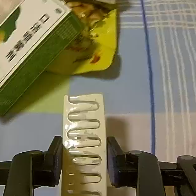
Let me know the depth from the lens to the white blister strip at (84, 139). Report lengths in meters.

0.133 m

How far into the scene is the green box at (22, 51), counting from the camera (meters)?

0.183 m

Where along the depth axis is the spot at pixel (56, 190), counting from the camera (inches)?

7.0 in

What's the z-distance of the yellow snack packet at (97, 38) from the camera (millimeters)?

229 mm

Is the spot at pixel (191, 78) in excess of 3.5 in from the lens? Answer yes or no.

yes

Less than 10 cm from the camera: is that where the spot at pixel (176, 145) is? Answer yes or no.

no

